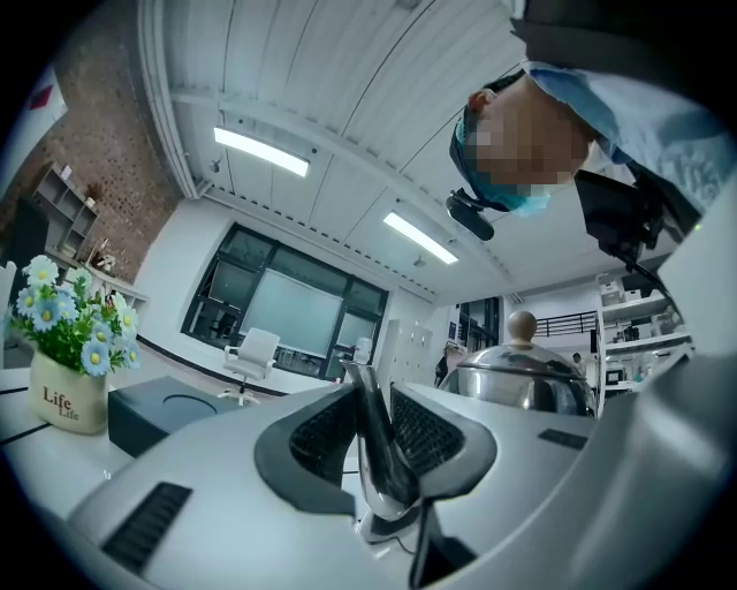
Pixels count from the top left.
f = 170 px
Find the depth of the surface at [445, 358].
3866 mm.
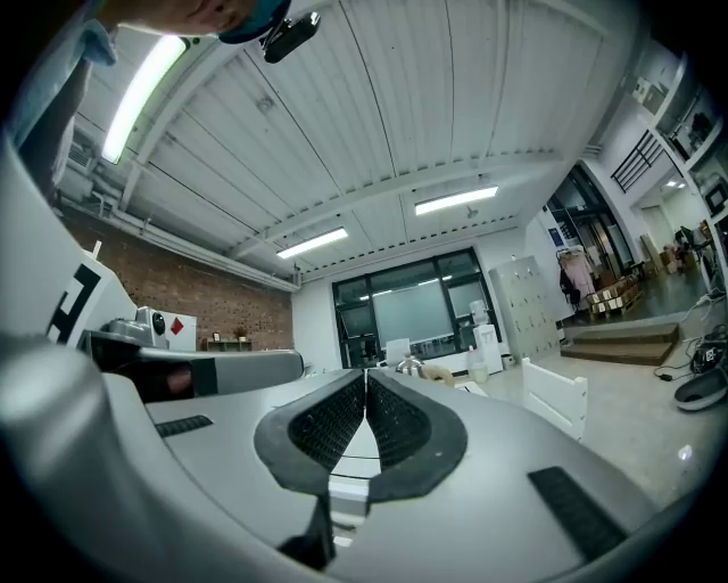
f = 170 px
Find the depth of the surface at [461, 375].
2863 mm.
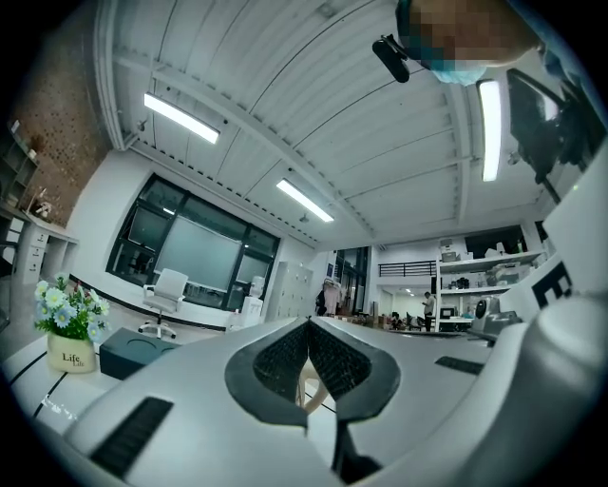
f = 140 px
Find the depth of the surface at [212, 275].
2845 mm.
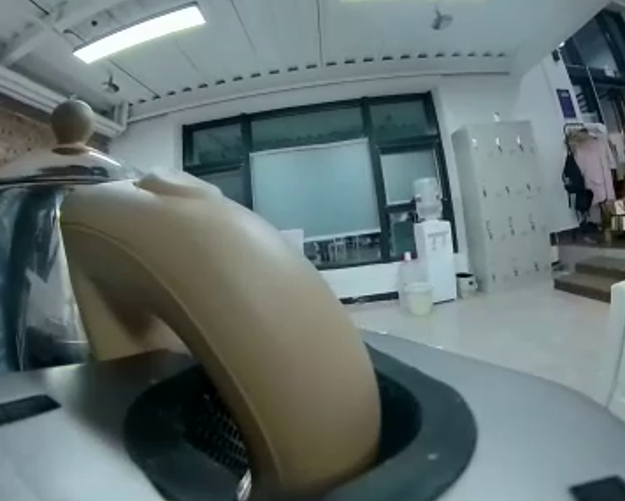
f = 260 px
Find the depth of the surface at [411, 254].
3012 mm.
